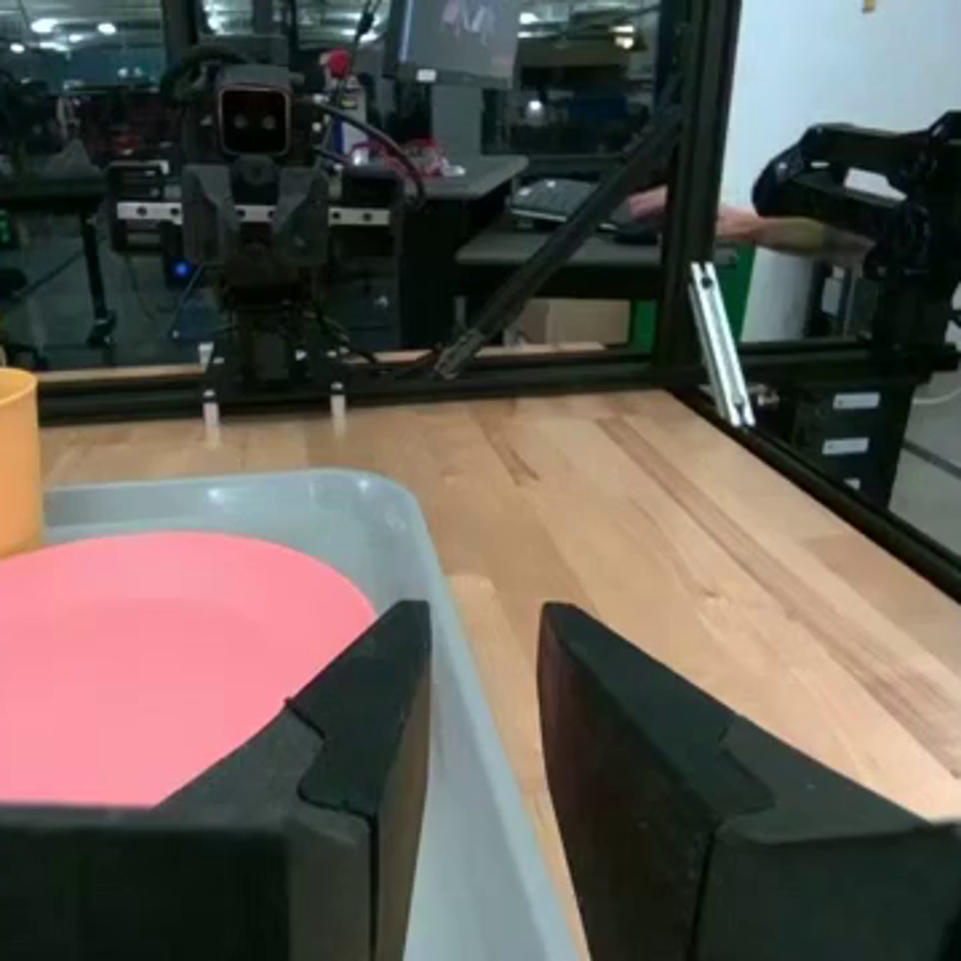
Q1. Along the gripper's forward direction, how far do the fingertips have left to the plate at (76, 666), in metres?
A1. About 0.255 m, forward only.

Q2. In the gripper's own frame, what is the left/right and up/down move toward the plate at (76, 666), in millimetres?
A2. It's 164 mm to the left and 161 mm down.

